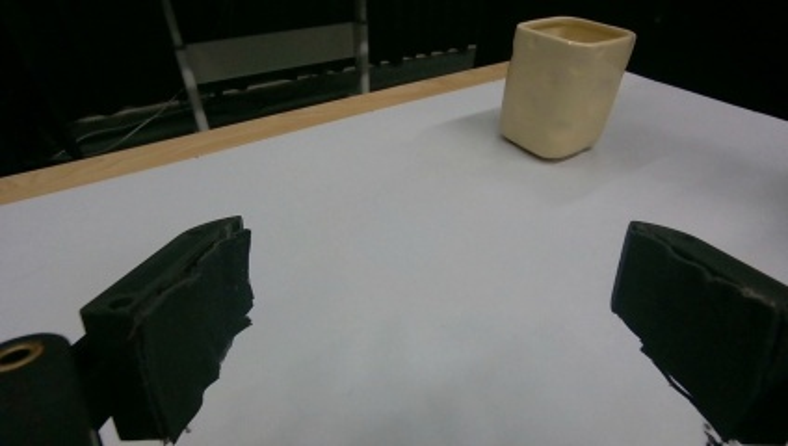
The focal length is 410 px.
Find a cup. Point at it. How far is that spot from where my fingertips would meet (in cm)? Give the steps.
Where the fingertips would meet: pixel (428, 250), depth ≈ 11.4 cm
Cup: pixel (573, 51), depth ≈ 32.5 cm
Ahead = object depth − fingertip depth = 32.5 − 11.4 = 21.1 cm
Right of the fingertips ≈ 13.6 cm
Down from the fingertips ≈ -14.7 cm
Straight-line distance = √(ahead² + right² + down²) = √(21.1² + 13.6² + (-14.7)²) = 29.1 cm
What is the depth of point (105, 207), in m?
0.326
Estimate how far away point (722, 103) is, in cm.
51.6
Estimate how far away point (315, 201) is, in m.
0.337
